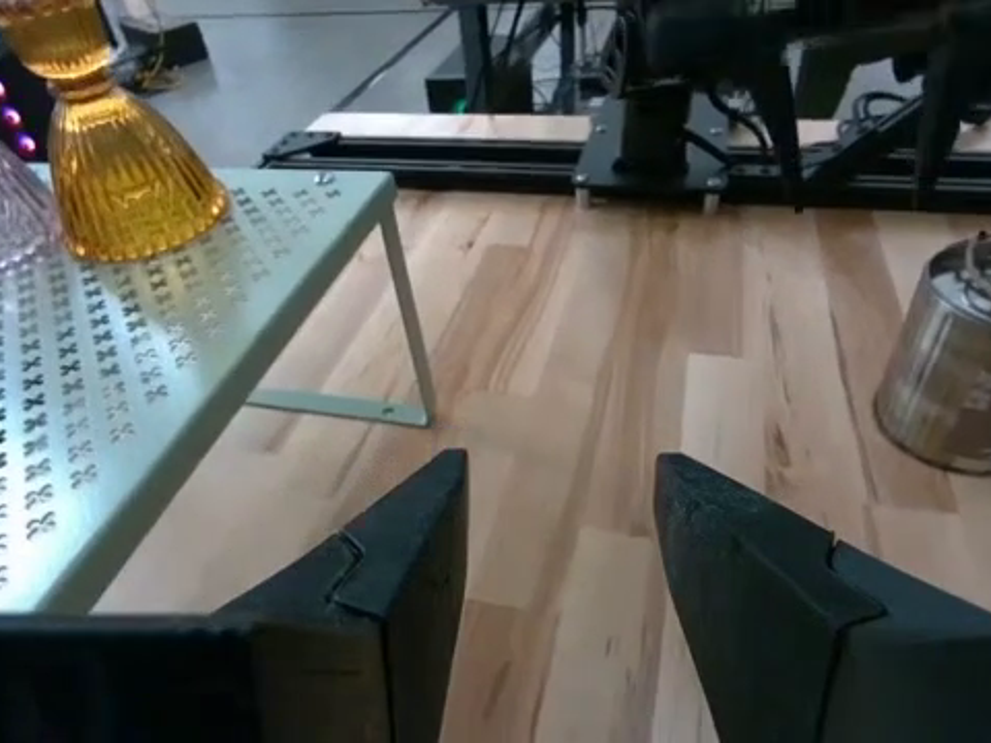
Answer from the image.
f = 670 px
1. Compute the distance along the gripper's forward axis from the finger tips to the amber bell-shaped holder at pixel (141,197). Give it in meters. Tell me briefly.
Looks like 0.173 m.
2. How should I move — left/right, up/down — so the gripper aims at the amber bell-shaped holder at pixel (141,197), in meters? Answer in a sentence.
That's 0.153 m to the left and 0.033 m up.
